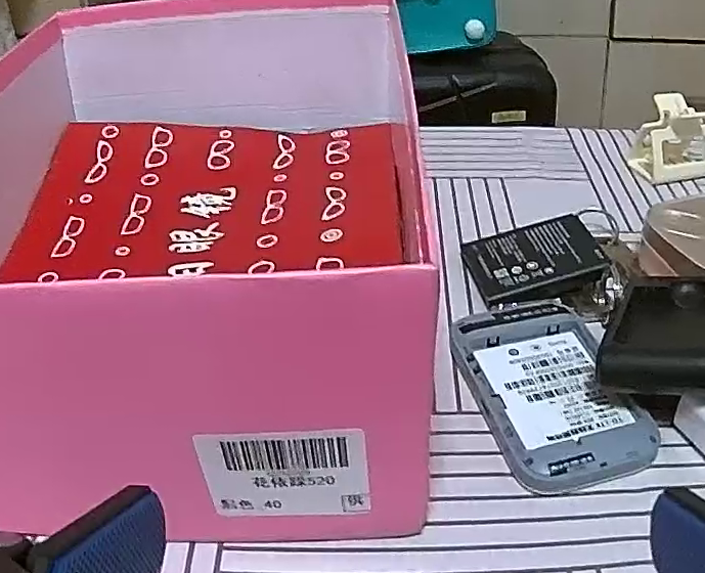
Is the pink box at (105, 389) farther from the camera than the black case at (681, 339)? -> no
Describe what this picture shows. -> An open box with a red printed item inside sits on a striped surface, next to an opened gray electronic device, a black battery and other small items, with gripper tips at the bottom edge.
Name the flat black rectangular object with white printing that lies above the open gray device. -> A battery
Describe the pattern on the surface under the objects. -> It has dark stripes on a pale background.
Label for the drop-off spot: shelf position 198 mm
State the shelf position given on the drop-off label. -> The shelf position is 198 mm.
